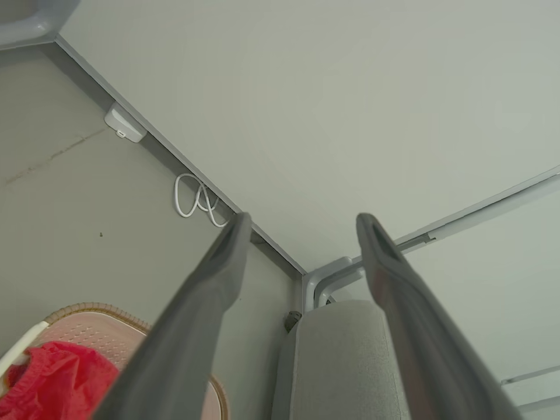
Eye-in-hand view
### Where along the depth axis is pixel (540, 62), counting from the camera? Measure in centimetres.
52cm.

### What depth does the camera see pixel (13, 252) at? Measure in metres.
0.47m.

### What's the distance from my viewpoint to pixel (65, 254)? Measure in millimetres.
529mm.

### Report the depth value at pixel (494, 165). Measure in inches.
26in.

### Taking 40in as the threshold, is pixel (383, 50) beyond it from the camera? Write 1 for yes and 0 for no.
0

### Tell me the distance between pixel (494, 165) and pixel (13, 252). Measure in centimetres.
101cm.

